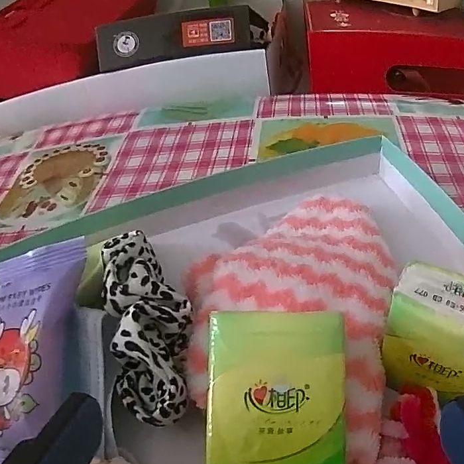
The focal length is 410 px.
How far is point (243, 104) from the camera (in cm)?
36.8
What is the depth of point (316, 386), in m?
0.128
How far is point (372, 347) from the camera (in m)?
0.157
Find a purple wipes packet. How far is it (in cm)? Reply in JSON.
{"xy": [15, 390], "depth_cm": 13.1}
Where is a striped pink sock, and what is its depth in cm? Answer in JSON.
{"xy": [325, 256], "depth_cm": 18.7}
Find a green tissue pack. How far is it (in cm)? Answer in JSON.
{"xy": [277, 366], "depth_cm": 13.1}
